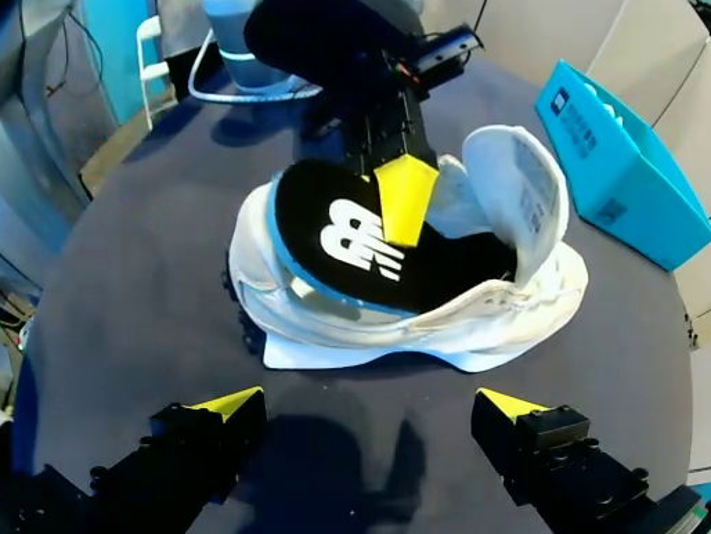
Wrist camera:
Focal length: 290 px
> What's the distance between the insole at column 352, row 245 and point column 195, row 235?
20.1 cm.
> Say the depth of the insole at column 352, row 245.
11.1 cm.
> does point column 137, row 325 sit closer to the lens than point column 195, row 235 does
Yes.
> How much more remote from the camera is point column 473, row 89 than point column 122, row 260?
24.5 cm.
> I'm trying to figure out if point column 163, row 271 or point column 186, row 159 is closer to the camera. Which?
Point column 163, row 271.
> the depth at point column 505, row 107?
45.2 cm.
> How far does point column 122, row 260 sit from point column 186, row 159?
14.4 cm.
